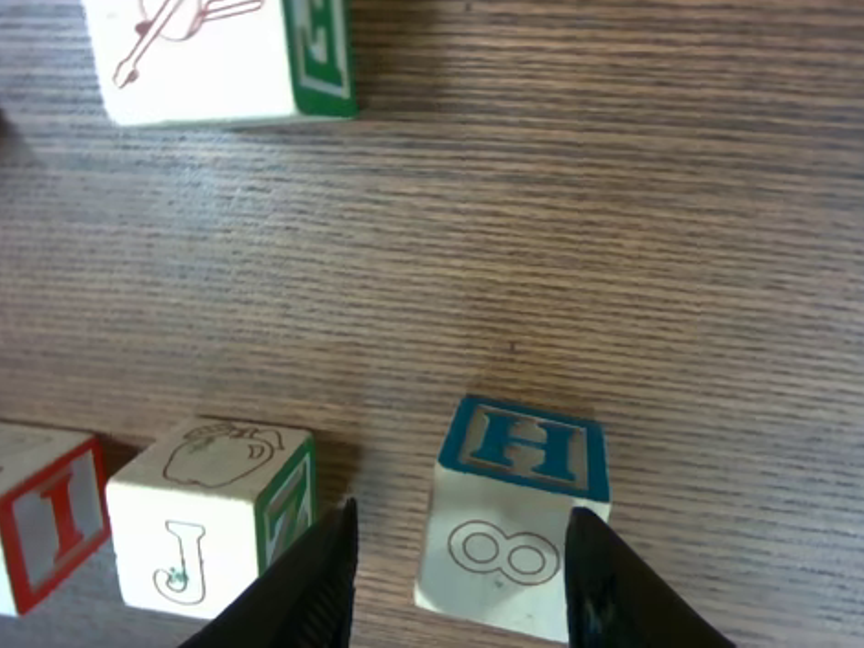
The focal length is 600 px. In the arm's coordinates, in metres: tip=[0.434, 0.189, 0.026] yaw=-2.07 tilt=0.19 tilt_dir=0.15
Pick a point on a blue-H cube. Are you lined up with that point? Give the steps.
Blue-H cube: at (510, 520)
Where the gripper would land: (462, 516)
Gap right in the image ~ 0.008 m
Gap up in the image ~ 0.000 m
Image right, in the arm's axes = (cos(yaw), sin(yaw)) = (cos(-2.07), sin(-2.07)) = (-0.479, -0.878)
Image up, in the arm's axes = (-sin(yaw), cos(yaw)) = (0.878, -0.479)
Move = gap right * image right + gap up * image up = 0.008 * (-0.479, -0.878) + 0.000 * (0.878, -0.479) = (-0.004, -0.007) m
New position = tip + move = (0.434, 0.189) + (-0.004, -0.007) = (0.430, 0.182) m
Distance to move = sqrt((-0.004)**2 + (-0.007)**2) = 0.008 m
Lined up (within 0.02 m)? 0.008 < 0.02, so yes
